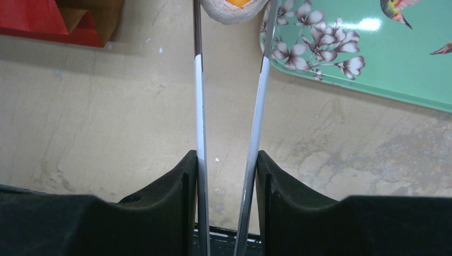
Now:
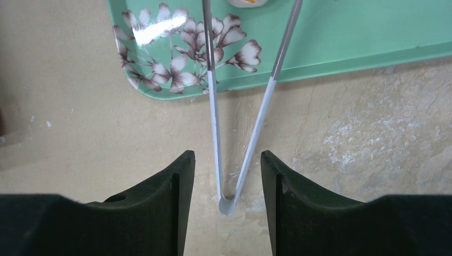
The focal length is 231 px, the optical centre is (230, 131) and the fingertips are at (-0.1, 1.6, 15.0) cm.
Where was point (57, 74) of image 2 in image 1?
[191, 14]
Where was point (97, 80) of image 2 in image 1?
[224, 33]
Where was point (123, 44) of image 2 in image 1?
[268, 16]
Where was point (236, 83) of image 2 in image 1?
[337, 82]
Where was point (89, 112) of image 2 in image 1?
[203, 55]
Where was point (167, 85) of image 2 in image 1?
[282, 61]
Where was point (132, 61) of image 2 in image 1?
[267, 32]
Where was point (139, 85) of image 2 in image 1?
[265, 51]
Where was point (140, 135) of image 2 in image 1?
[238, 91]
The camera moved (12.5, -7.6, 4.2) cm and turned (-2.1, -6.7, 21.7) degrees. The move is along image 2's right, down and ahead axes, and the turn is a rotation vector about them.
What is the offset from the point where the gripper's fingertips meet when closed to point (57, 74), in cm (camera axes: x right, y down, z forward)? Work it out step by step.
In image 1: (191, 14)
Lens distortion: small
With the camera's turn undone = (191, 14) rotated by (2.1, 6.7, -21.7) degrees = (176, 24)
Disparity in x = 176 - 57 = 119 px
Pixels from centre = 176 - 230 = -54 px
Depth = (focal length * move right - pixels from centre * move ahead) / disparity = (231 * 12.5 - (-54) * 4.2) / 119 = (2887.5 - (-226.8)) / 119 = 3114.3 / 119 = 26.2 cm
Right of the camera ~ -19.9 cm
Down from the camera ~ -6.5 cm
From the fingertips = (right, down, depth) - fingertips = (-19.9, -6.5, 26.2) - (-0.1, 1.6, 15.0) = (-19.8, -8.1, 11.2) cm
Between the fingers? no
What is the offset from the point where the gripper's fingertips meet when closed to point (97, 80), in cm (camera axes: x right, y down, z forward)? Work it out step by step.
In image 1: (224, 33)
Lens distortion: small
With the camera's turn undone = (224, 33) rotated by (2.1, 6.7, -21.7) degrees = (213, 28)
Disparity in x = 213 - 97 = 116 px
Pixels from centre = 213 - 230 = -17 px
Depth = (focal length * move right - pixels from centre * move ahead) / disparity = (231 * 12.5 - (-17) * 4.2) / 116 = (2887.5 - (-71.4)) / 116 = 2958.9 / 116 = 25.5 cm
Right of the camera = (x - centre x) * depth / focal length = (97 - 230) * 25.5 / 231 = -14.7 cm
Down from the camera = (y - centre y) * depth / focal length = (80 - 131) * 25.5 / 231 = -5.6 cm
From the fingertips = (right, down, depth) - fingertips = (-14.7, -5.6, 25.5) - (-0.1, 1.6, 15.0) = (-14.6, -7.2, 10.5) cm
Between the fingers? no
